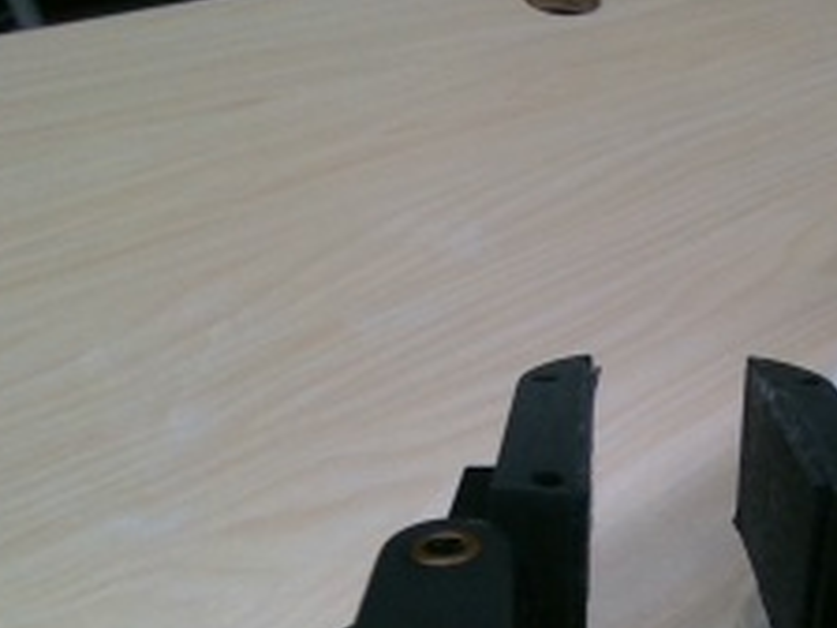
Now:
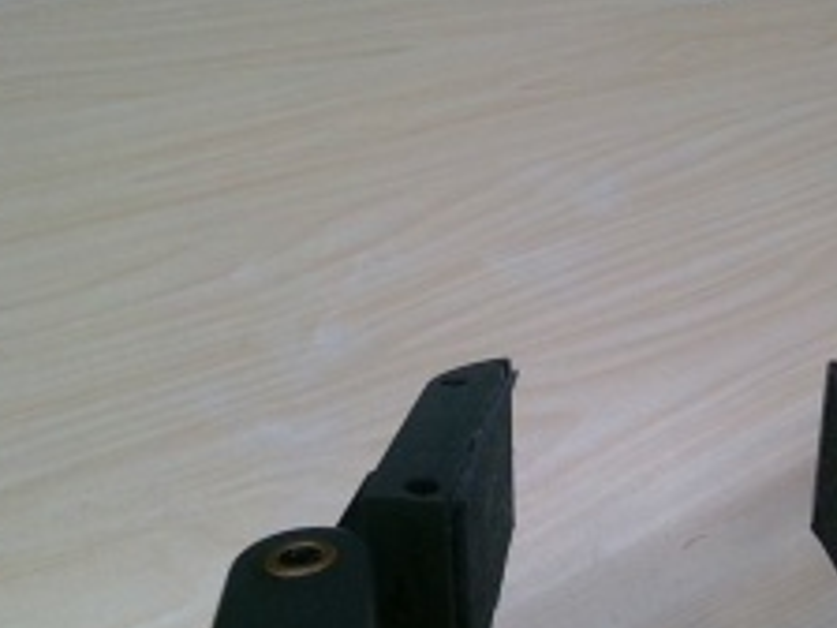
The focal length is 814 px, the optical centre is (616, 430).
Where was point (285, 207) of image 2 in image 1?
[135, 281]
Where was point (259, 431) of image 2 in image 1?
[108, 528]
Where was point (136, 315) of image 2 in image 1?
out of view
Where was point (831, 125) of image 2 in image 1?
[701, 148]
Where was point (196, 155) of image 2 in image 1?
[38, 232]
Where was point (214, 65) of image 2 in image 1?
[58, 132]
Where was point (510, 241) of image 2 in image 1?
[372, 298]
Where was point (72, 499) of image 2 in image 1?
out of view
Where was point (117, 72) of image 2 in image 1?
out of view
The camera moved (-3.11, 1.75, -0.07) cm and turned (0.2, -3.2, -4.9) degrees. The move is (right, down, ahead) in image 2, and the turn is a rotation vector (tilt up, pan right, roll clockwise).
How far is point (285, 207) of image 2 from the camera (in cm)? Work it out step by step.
In image 1: (135, 281)
Lens distortion: small
Without the rotation = (135, 281) rotated by (-0.2, 3.2, 4.9) degrees = (208, 251)
Disparity in x = 208 - 285 = -77 px
Pixels from centre = 208 - 616 = -408 px
Depth = (focal length * move right - pixels from centre * move ahead) / disparity = (814 * (-3.11) - (-408) * (-0.07)) / (-77) = (-2531.54 - 28.56) / (-77) = -2560.1 / (-77) = 33.2 cm
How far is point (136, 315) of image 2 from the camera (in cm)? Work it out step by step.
In image 1: out of view, so can't triangulate
Depth by eye ~ 27.9 cm
